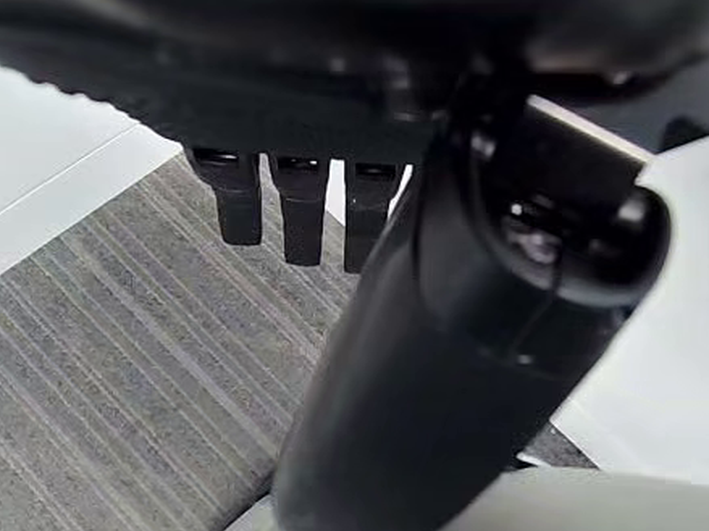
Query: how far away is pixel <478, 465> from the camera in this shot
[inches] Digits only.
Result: 2.5
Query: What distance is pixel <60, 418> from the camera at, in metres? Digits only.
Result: 0.610
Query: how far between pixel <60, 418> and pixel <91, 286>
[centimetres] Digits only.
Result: 16.8
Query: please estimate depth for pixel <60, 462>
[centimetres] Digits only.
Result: 59.4
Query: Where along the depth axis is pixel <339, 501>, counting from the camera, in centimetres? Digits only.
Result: 7.3
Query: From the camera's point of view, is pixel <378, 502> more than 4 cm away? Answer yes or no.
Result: yes
